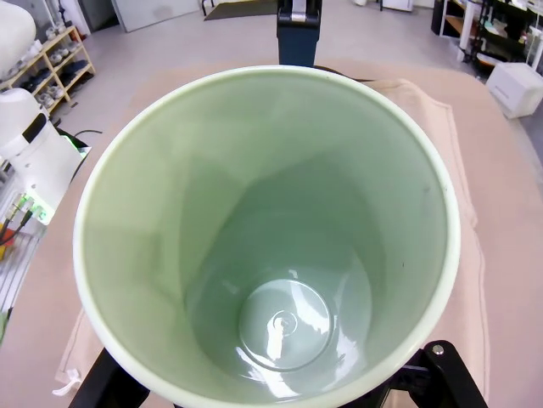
How far back from the lens is the point at (119, 335), in centimetres? Round it. Tell me briefly.
Answer: Somewhere near 7 cm.
How far back from the lens is the point at (124, 196), in centimetres? Round it. Tell me briefly.
Answer: Somewhere near 10 cm.
How far back from the lens is the point at (99, 84), in centimetres? Round it. Tell me briefly.
Answer: Somewhere near 240 cm.
How far back from the lens is the point at (510, 314), in centimetres? Round it. Tell me briefly.
Answer: Somewhere near 20 cm.
How far back from the lens is the point at (299, 307), in centimetres? Round it. Tell me briefly.
Answer: Somewhere near 17 cm.
